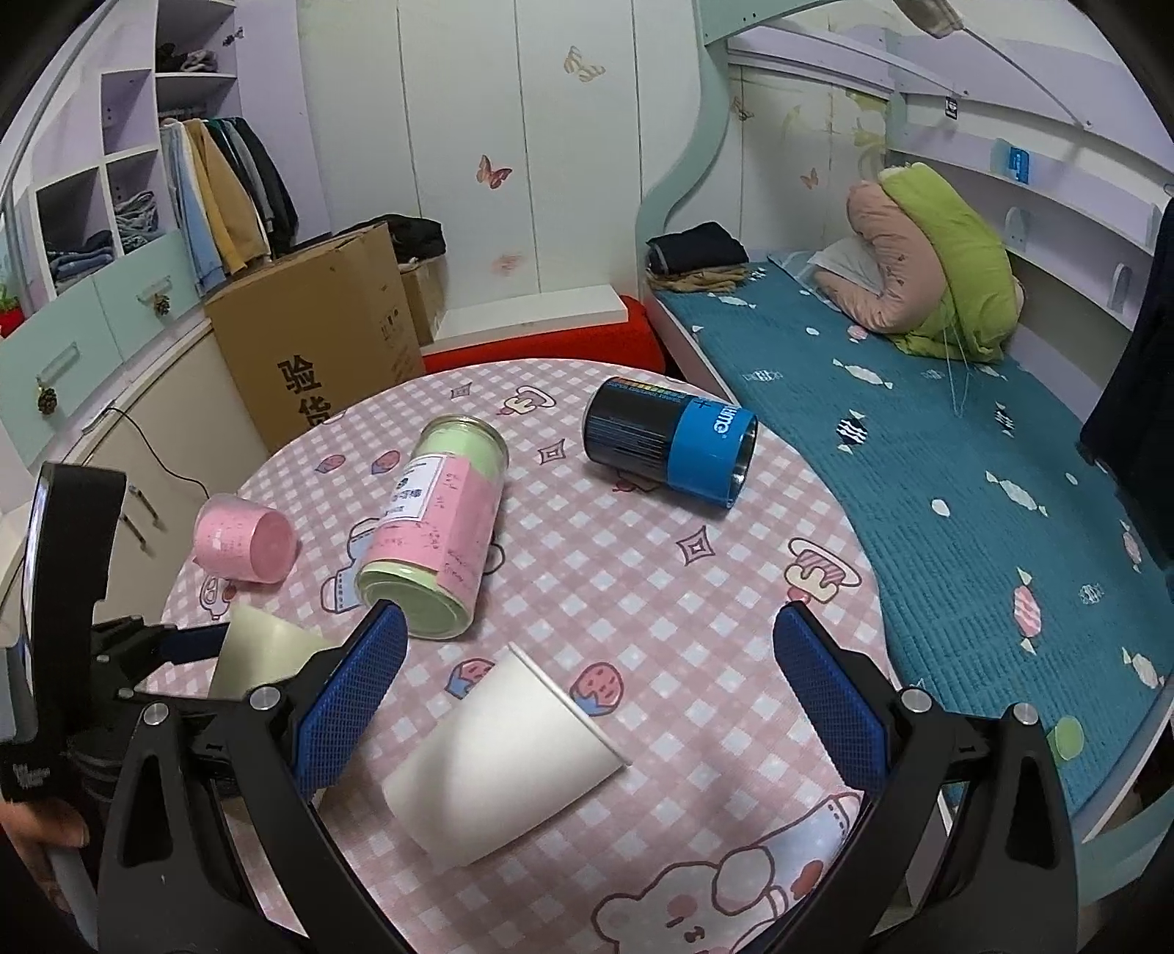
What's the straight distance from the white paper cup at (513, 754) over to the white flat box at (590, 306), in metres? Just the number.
1.484
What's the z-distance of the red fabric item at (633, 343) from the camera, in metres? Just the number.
1.410
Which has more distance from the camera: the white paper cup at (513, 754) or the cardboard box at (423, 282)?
cardboard box
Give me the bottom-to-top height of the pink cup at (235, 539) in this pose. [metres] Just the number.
0.061
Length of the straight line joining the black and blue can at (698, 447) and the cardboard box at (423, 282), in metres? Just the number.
1.317
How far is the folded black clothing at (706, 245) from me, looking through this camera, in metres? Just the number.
1.331
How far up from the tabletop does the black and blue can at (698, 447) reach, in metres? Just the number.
0.065
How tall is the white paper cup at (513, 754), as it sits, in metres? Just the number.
0.069
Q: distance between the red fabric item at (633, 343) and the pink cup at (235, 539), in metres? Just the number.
1.316
